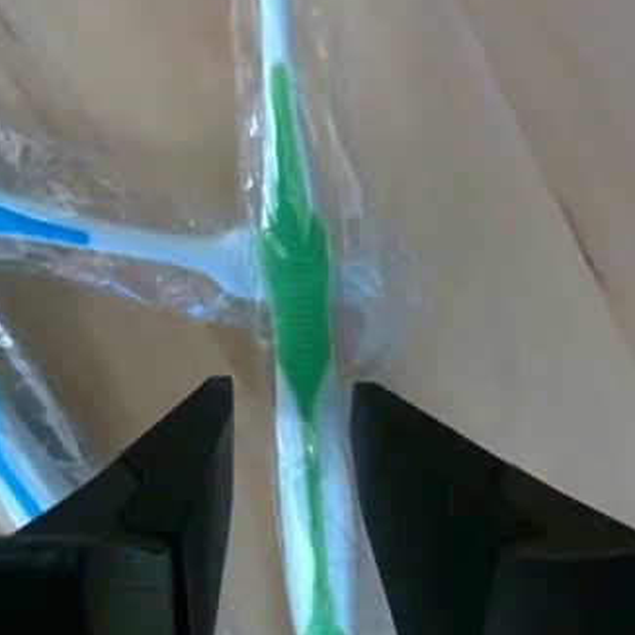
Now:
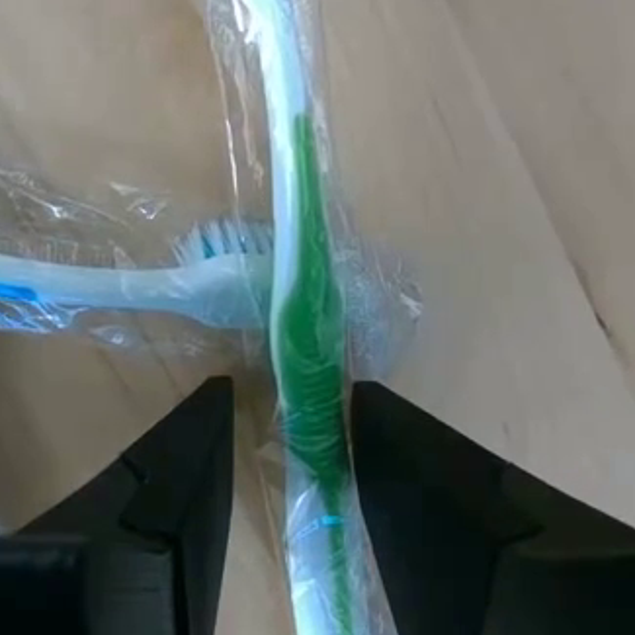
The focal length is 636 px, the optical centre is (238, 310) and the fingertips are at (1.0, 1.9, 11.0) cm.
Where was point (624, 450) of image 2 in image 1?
[618, 401]
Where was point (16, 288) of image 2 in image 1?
[76, 234]
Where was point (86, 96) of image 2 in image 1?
[131, 66]
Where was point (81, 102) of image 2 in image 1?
[126, 71]
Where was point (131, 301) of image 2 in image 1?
[173, 252]
